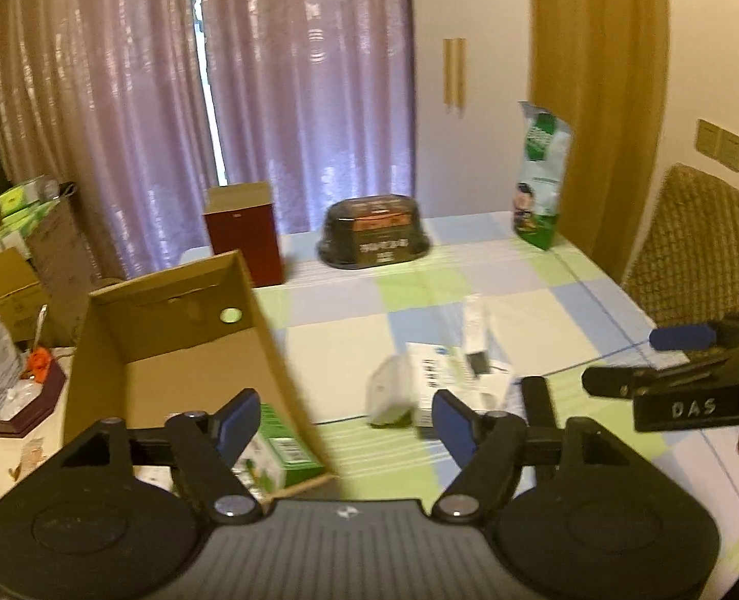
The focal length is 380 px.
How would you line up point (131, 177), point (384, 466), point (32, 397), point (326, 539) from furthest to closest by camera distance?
point (131, 177), point (32, 397), point (384, 466), point (326, 539)

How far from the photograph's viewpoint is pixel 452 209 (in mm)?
1313

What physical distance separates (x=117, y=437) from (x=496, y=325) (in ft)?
1.728

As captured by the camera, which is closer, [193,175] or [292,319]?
[292,319]

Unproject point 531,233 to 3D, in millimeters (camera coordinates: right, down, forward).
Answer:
(324, -132, 705)

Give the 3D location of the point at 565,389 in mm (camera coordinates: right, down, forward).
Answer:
(253, 114, 435)

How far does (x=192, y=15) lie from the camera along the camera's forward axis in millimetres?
1015

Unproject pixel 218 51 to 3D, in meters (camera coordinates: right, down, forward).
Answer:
(-0.562, -0.955, 1.150)

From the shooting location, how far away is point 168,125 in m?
1.267

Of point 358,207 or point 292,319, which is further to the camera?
point 358,207

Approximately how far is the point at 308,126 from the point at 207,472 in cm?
158.0

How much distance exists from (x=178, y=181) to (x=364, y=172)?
0.806m

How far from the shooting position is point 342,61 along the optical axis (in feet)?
4.218

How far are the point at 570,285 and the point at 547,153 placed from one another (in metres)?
0.241

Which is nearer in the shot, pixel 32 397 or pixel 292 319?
pixel 292 319

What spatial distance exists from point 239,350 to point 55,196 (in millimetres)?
1102

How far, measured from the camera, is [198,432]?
8.6cm

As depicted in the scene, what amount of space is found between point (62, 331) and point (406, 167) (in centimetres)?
145.1

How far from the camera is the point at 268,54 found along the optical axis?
1215 mm

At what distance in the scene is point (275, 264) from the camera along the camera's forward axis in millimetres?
607

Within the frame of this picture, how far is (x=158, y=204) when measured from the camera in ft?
4.677

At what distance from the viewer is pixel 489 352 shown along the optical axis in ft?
1.631

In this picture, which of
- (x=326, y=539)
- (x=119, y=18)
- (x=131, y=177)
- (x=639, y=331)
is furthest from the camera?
(x=131, y=177)
